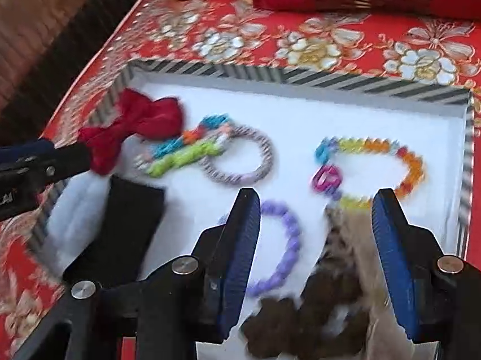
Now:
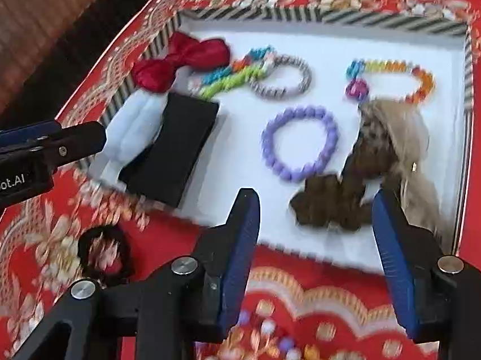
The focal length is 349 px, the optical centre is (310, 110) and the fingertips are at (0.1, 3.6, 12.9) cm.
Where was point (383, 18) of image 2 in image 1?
[362, 82]
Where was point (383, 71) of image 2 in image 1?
[361, 151]
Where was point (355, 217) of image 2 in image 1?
[314, 350]
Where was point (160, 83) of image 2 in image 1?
[103, 160]
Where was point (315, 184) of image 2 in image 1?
[271, 308]
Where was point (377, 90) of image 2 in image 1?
[352, 179]
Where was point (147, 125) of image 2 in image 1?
[90, 215]
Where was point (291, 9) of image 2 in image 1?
[250, 67]
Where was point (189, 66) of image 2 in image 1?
[138, 134]
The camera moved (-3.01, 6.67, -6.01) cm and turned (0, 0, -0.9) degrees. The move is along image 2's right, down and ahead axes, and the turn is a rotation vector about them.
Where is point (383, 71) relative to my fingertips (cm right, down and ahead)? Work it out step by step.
Same point in image 1: (361, 151)
Lens distortion: small
Corrected for the turn = (361, 151) rotated by (0, 0, 0.9) degrees = (360, 152)
Shift in y = 152 − 71 = 81 px
Pixels from centre = 152 − 110 = 42 px
Depth = (focal length × move down − pixels from centre × move ahead) / shift = (349 × 6.67 − 42 × (-6.01)) / 81 = (2327.83 − (-252.42)) / 81 = 2580.25 / 81 = 31.9 cm
Right of the camera ≈ 6.9 cm
Down from the camera ≈ -3.6 cm
From the fingertips = (right, down, depth) − fingertips = (6.9, -3.6, 31.9) − (0.1, 3.6, 12.9) = (6.8, -7.2, 19.0) cm
Between the fingers? no
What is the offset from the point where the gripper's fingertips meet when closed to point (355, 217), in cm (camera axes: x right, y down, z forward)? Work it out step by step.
Same point in image 1: (314, 350)
Lens distortion: too large to triangulate
Depth ≈ 22.2 cm
Right of the camera ≈ 3.0 cm
Down from the camera ≈ 7.1 cm
From the fingertips = (right, down, depth) − fingertips = (3.0, 7.1, 22.2) − (0.1, 3.6, 12.9) = (2.9, 3.5, 9.3) cm
Between the fingers? no
